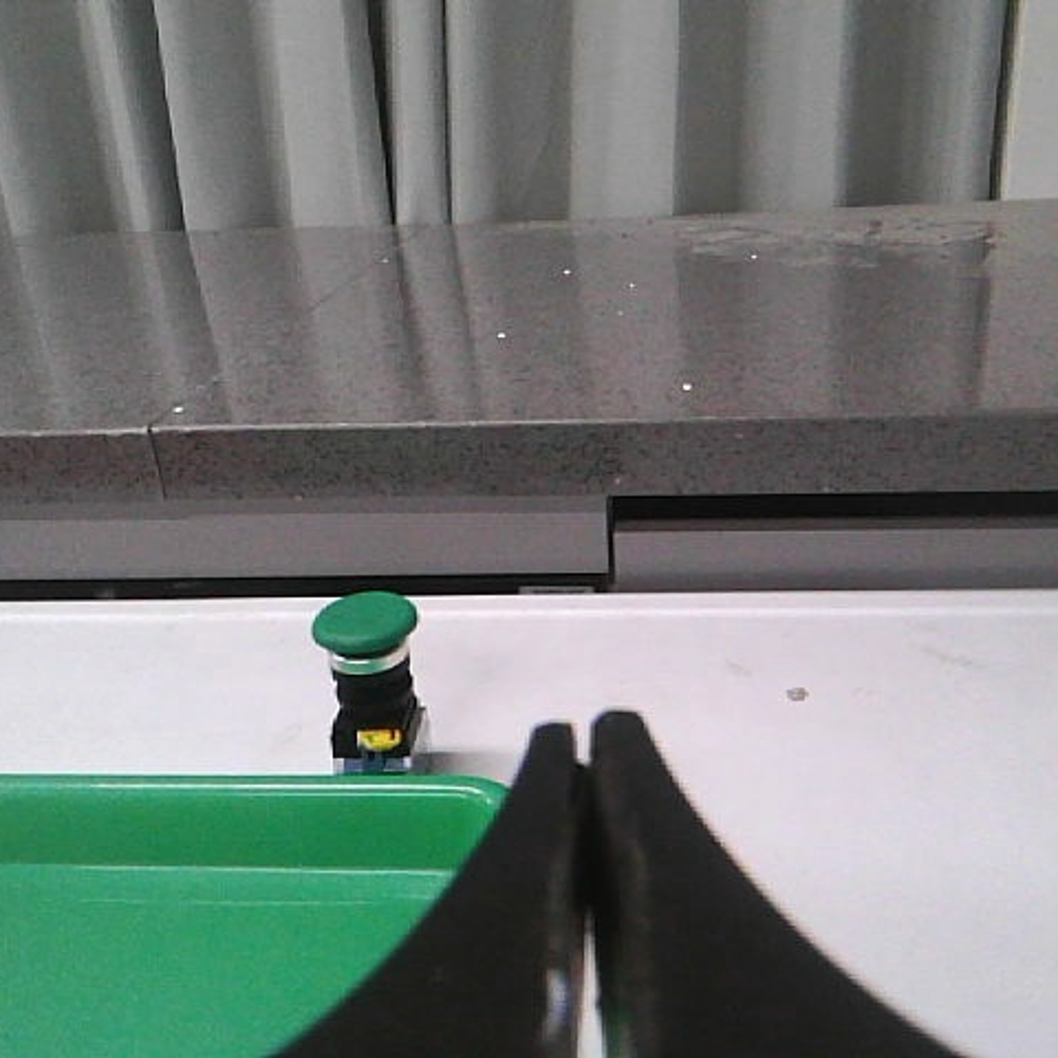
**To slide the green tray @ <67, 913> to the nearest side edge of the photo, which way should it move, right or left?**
left

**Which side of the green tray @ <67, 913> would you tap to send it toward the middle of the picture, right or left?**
left

